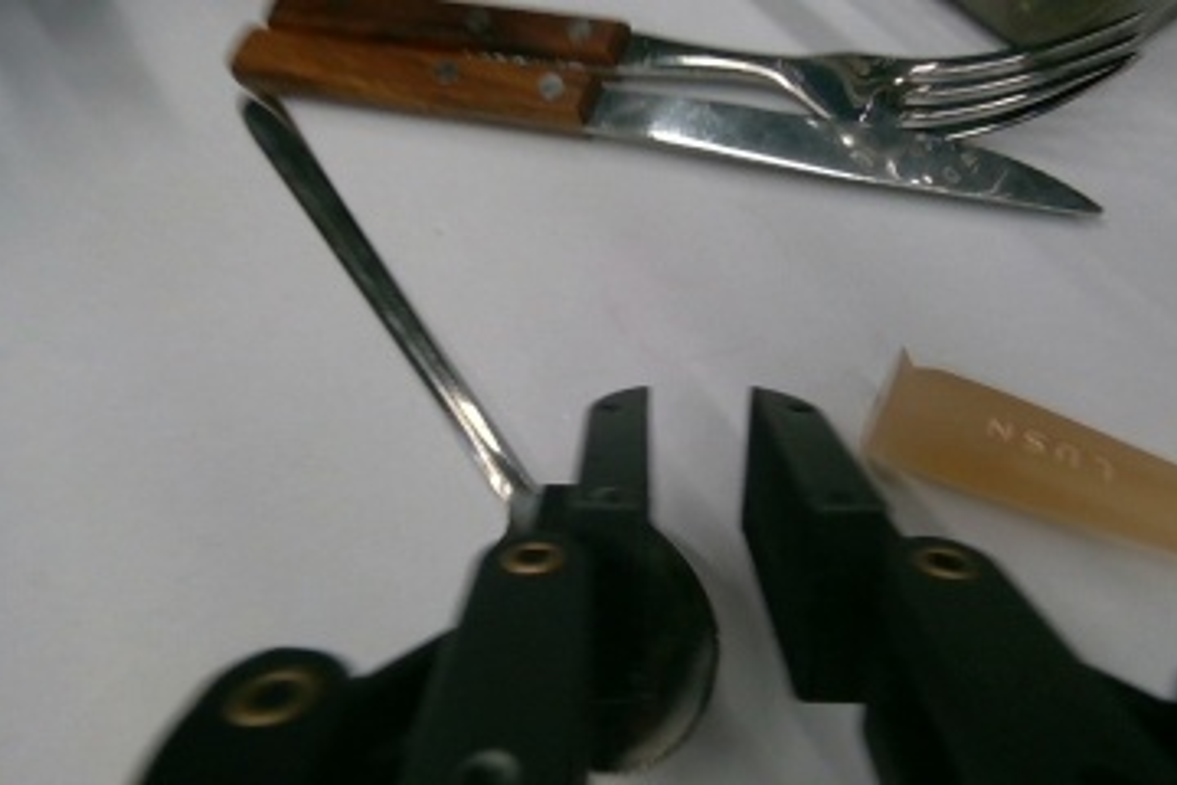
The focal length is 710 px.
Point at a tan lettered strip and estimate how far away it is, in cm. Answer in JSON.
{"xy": [1080, 475], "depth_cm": 11.1}
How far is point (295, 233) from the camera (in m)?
0.168
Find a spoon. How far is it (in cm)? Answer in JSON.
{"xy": [390, 309], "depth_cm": 15.6}
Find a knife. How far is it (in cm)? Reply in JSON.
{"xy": [753, 139], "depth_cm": 15.4}
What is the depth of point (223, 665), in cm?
13.1
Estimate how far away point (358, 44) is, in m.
0.174
